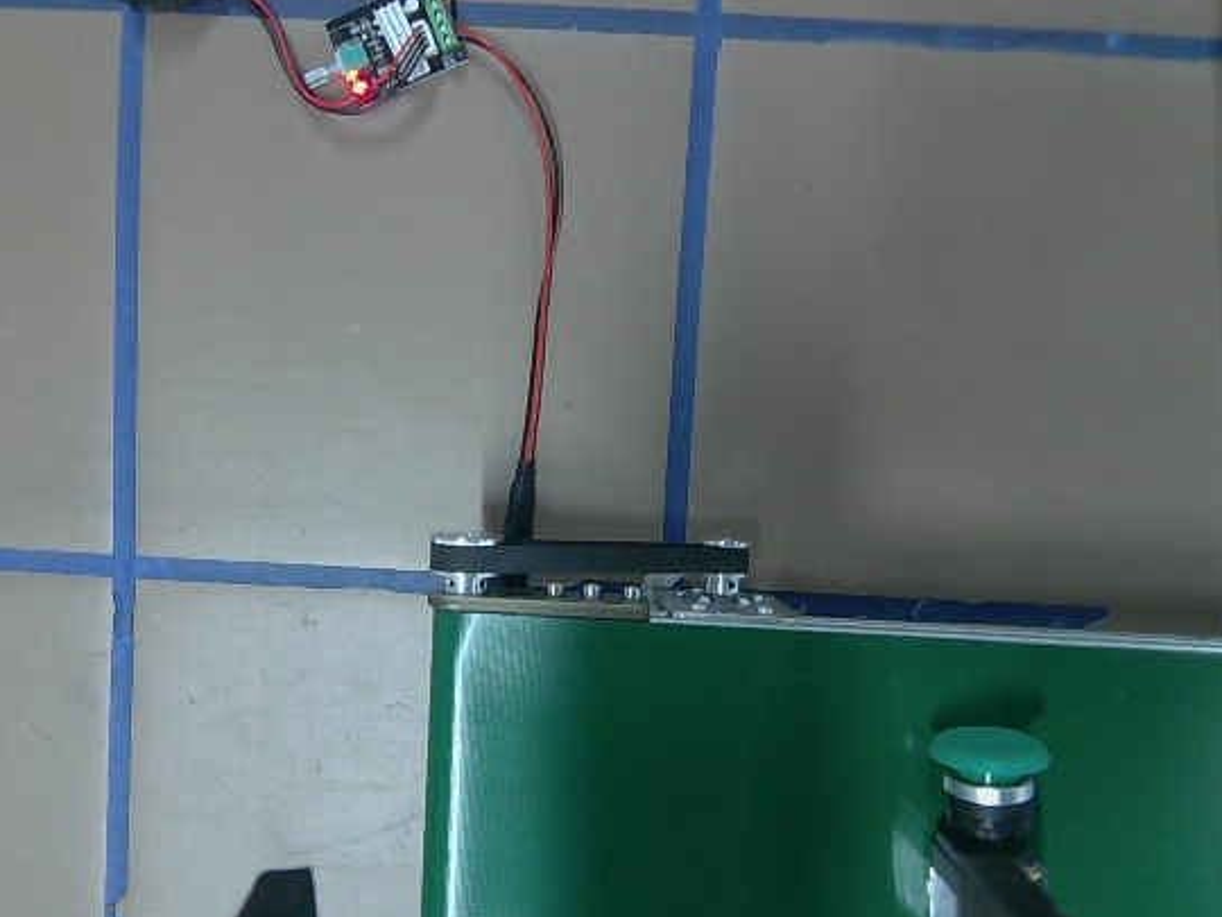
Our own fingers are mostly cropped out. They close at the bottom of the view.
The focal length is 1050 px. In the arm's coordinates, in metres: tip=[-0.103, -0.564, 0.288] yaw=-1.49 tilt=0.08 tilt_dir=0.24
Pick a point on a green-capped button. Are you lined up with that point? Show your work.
Green-capped button: pixel (985, 755)
Where the gripper would land: (594, 645)
Offset right in the picture ≈ 0.135 m
Offset up in the picture ≈ -0.038 m
Picture right, in the arm's axes = (cos(yaw), sin(yaw)) = (cos(-1.49), sin(-1.49)) = (0.081, -0.997)
Picture up, in the arm's axes = (-sin(yaw), cos(yaw)) = (0.997, 0.081)
Move = offset right × picture right + offset up × picture up = 0.135 × (0.081, -0.997) + (-0.038) × (0.997, 0.081) = (-0.027, -0.138) m
Goal = tip + move = (-0.103, -0.564) + (-0.027, -0.138) = (-0.130, -0.702) m
Length of the move = √((-0.027)² + (-0.138)²) = 0.141 m
Lined up (within 0.02 m)? 0.141 ≥ 0.02, so no
